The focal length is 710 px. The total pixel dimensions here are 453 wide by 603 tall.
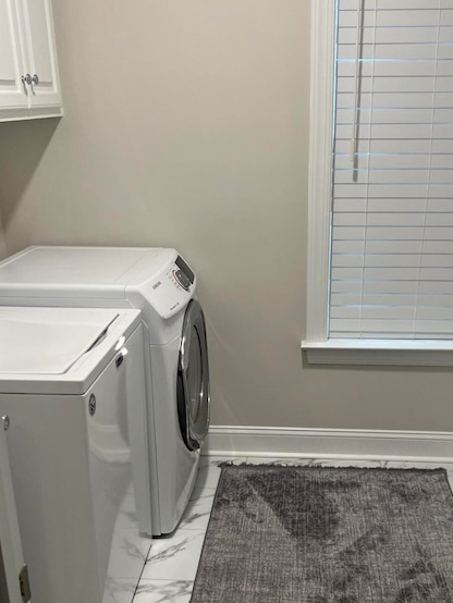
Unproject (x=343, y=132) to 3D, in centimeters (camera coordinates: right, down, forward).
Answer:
(47, -67, 286)

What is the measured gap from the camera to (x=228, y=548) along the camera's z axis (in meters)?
2.55

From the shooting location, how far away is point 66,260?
2.76 metres

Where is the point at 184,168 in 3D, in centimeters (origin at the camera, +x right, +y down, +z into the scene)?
(-17, -53, 291)

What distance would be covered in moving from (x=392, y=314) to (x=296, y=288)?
432 mm

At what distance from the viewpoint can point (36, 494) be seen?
1.83m

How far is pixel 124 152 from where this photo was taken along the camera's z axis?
292 cm

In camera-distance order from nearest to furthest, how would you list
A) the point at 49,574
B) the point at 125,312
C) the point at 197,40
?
1. the point at 49,574
2. the point at 125,312
3. the point at 197,40

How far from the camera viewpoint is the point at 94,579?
188cm

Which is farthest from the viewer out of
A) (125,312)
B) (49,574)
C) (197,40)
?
(197,40)

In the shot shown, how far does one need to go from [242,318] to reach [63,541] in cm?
142

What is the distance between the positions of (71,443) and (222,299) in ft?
4.46

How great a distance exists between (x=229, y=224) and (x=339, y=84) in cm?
69

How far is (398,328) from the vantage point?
3.05 metres

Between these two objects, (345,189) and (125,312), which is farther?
(345,189)

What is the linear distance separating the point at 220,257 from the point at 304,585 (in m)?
1.35

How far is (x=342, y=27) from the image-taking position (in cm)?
276

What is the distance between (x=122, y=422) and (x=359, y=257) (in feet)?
4.36

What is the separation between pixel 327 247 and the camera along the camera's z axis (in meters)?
2.94

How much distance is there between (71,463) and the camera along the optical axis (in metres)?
1.81

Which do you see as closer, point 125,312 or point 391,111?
point 125,312

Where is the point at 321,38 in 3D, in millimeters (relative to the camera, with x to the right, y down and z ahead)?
(359, -980, 2726)

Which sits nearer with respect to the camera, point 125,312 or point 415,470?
point 125,312
